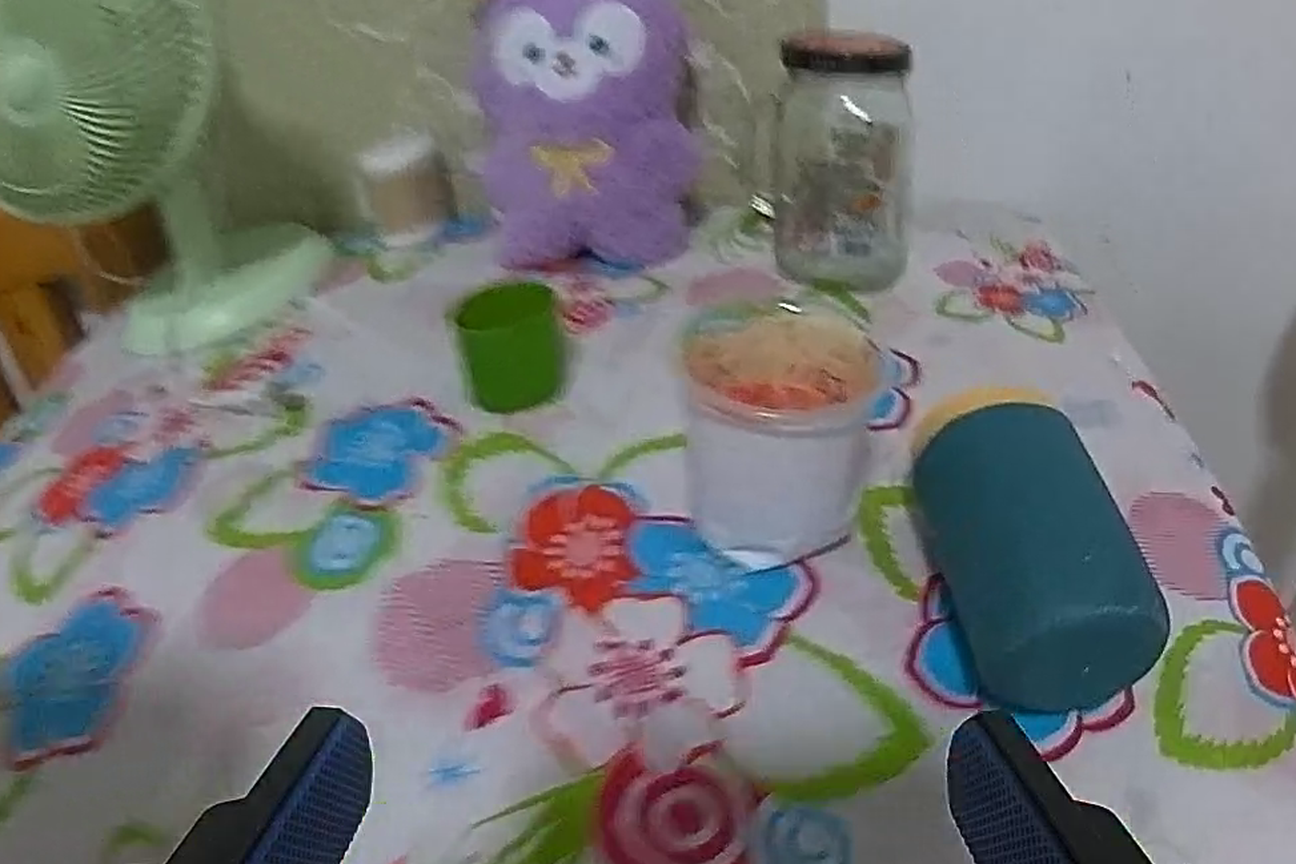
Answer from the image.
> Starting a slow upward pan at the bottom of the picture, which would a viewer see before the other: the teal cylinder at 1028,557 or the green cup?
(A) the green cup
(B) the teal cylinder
B
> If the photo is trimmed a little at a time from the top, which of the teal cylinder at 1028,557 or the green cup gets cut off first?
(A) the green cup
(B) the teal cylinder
A
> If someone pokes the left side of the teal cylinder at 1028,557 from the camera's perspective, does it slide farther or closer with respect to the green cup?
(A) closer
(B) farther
B
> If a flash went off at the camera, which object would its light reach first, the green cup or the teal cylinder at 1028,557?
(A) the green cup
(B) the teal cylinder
B
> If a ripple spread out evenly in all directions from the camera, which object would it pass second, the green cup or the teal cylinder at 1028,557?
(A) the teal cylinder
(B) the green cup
B
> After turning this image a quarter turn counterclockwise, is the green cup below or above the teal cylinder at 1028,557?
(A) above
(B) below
B
